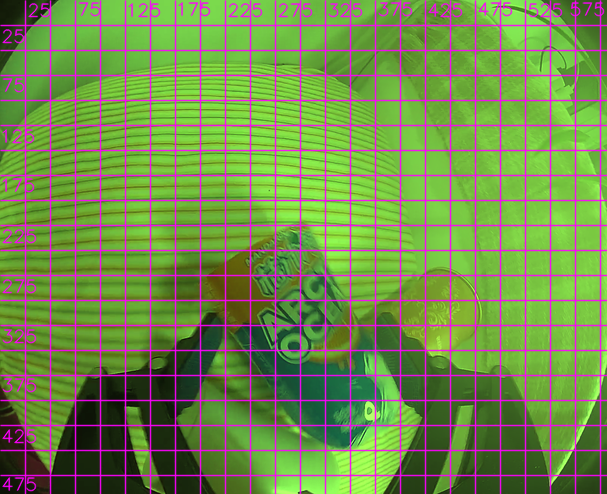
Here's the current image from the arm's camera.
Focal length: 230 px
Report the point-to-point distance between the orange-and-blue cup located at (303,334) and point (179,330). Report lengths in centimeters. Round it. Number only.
8
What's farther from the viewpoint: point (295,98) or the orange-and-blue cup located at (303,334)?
point (295,98)
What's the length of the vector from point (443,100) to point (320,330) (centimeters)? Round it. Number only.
23
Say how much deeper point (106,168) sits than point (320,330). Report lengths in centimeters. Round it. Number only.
3
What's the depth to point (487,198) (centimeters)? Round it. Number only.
14
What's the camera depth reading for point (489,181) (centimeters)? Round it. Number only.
14
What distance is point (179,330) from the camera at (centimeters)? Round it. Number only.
13
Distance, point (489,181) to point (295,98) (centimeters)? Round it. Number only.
20
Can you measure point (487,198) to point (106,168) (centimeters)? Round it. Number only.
30
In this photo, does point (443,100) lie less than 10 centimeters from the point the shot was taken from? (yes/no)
No
